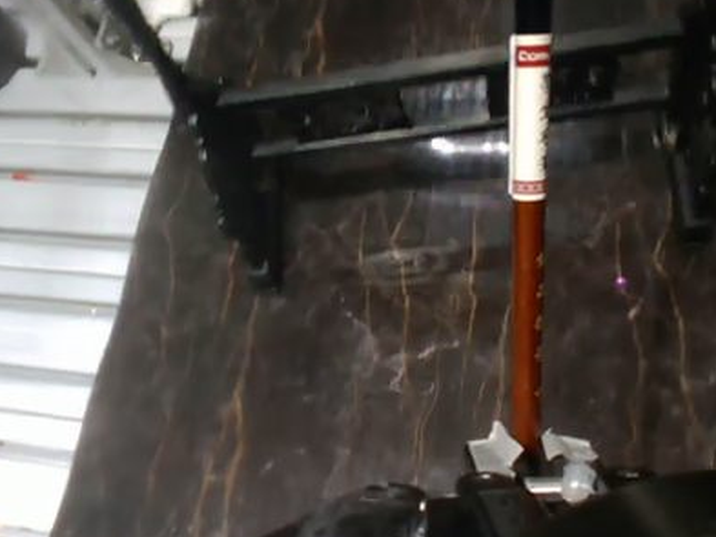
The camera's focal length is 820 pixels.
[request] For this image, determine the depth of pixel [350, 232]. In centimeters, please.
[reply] I'd say 49.7 centimeters.
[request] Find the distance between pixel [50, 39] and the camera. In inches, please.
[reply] It's 21.7 inches away.
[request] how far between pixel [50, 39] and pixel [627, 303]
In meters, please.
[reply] roughly 0.401 meters
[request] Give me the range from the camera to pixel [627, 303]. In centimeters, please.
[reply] Close to 44.2 centimeters.
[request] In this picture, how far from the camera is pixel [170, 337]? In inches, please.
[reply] 19.6 inches, roughly.
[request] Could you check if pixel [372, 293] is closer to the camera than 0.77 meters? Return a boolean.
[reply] true
